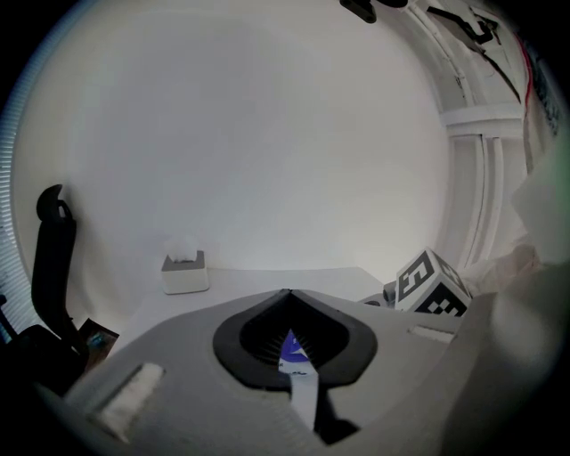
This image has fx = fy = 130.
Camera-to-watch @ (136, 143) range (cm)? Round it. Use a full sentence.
This image doesn't seem to have a watch in it.
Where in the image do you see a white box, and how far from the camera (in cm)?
(185, 272), 28 cm
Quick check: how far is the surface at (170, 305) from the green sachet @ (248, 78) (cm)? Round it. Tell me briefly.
There isn't a green sachet in this view.
